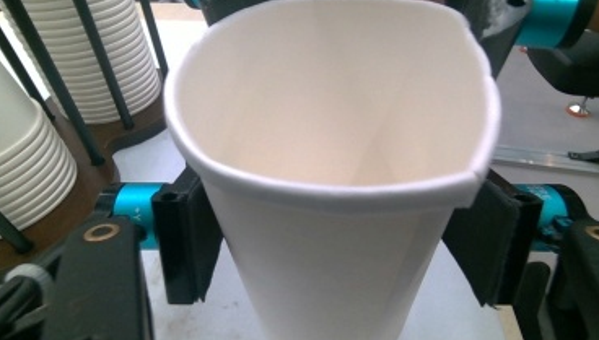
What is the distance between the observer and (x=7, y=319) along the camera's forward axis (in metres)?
0.061

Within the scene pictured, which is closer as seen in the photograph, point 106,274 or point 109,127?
point 106,274

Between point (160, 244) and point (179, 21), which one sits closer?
point (160, 244)

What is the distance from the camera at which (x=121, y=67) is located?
0.236 m

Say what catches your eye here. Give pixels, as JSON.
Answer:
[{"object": "cup", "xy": [336, 166]}]

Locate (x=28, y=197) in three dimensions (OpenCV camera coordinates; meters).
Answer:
(-0.138, 0.014, 0.178)

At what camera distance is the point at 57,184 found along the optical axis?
0.194 metres

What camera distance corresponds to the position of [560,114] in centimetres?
125.9

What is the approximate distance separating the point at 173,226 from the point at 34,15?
19.7 cm

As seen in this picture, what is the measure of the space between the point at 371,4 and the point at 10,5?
0.169 metres

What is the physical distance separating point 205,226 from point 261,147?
0.025 m

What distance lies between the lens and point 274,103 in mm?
93

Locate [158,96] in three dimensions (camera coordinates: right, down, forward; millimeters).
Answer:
(-112, -58, 278)

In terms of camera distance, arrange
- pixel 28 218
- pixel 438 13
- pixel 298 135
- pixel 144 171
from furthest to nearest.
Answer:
pixel 144 171 → pixel 28 218 → pixel 298 135 → pixel 438 13

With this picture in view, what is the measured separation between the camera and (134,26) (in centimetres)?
24.0

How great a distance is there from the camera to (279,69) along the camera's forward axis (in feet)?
0.292

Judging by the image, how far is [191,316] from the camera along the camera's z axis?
0.165 meters

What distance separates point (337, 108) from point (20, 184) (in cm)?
16.9
